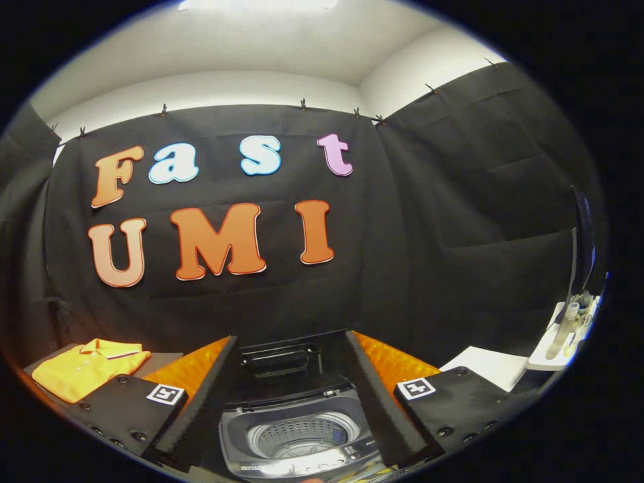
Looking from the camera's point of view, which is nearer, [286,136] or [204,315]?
[204,315]

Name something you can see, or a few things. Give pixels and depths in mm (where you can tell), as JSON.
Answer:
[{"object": "black cloth wall", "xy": [426, 235], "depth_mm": 1075}, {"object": "white flat board", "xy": [487, 365]}, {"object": "white tray", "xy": [559, 339]}, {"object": "folded yellow polo shirt", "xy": [87, 369]}, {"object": "dark tabletop", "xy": [161, 359]}]

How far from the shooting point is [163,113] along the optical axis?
0.793 m

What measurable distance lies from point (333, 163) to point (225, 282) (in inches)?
33.50

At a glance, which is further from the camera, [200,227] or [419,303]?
[419,303]

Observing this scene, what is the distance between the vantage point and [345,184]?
1104mm

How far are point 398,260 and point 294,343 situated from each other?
852 millimetres

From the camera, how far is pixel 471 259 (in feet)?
2.851

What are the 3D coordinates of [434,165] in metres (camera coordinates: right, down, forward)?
(0.624, -0.472, 1.019)

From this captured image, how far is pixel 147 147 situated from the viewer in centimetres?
74.8

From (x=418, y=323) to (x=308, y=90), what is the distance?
1887mm

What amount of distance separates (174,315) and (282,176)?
2.832 ft

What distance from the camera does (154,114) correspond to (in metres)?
0.771

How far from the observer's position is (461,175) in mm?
897

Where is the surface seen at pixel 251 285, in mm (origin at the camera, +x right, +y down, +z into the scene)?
(-284, 207, 850)

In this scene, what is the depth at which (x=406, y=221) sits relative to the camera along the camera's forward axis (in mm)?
1172

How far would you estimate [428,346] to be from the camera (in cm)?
101.2

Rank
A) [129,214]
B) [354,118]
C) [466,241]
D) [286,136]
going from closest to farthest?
[129,214] < [466,241] < [286,136] < [354,118]
